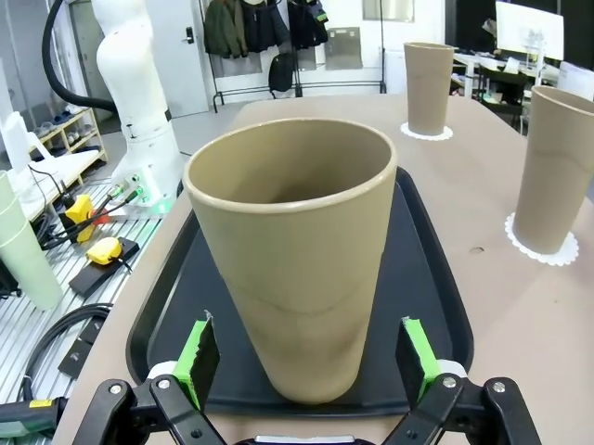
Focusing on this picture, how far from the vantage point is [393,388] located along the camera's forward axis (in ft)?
0.663

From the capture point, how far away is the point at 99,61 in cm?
48.7

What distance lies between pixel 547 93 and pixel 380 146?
251 mm

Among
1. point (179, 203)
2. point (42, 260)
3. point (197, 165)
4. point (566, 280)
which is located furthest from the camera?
point (42, 260)

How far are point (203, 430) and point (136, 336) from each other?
0.680ft

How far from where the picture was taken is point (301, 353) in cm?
15.7

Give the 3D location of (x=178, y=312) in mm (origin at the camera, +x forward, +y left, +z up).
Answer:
(276, 104, -69)

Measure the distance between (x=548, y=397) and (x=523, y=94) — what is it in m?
2.908

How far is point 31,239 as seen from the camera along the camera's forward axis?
1.410 feet

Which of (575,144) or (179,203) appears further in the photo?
(179,203)

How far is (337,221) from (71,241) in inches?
29.00

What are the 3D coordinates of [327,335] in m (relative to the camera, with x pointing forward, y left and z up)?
(0.147, -0.013, -0.046)

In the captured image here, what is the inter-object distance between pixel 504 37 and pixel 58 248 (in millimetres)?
3066

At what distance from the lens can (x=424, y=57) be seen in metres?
0.454

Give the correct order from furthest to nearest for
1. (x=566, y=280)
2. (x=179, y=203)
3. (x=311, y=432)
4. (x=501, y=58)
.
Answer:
(x=501, y=58) → (x=179, y=203) → (x=566, y=280) → (x=311, y=432)

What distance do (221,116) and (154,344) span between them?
3577 millimetres

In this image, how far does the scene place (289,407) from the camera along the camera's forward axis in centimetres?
20.0

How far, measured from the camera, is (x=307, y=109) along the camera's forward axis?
2.290 feet

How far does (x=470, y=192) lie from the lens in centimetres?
38.8

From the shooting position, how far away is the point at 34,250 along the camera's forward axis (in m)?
0.439

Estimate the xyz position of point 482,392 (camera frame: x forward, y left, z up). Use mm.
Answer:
(83, -55, -48)

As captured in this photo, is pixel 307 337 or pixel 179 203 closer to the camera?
pixel 307 337

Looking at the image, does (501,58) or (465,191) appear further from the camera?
(501,58)
